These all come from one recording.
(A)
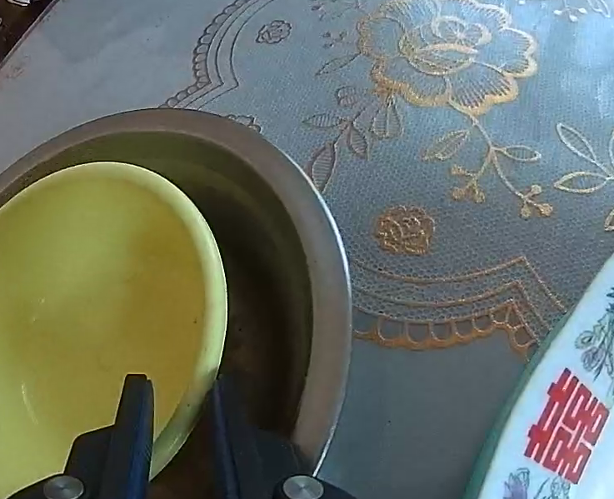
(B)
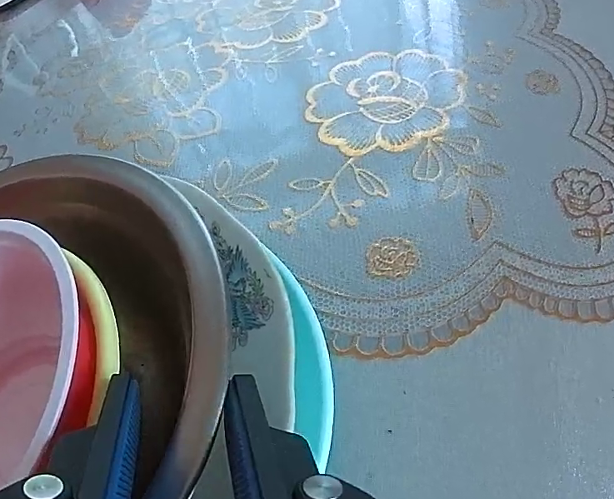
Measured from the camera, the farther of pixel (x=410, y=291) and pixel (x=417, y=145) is pixel (x=417, y=145).
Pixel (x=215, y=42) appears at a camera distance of 13.6 inches.
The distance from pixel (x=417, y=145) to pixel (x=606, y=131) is 4.1 inches.
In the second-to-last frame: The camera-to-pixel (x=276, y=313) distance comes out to 5.7 inches.
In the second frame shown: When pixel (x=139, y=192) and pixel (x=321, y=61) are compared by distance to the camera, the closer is pixel (x=139, y=192).
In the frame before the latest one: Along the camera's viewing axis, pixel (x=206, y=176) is 6.5 inches out.
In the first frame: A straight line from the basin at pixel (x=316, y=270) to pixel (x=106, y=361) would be 3.5 inches long.
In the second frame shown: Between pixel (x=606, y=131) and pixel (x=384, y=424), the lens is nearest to pixel (x=384, y=424).
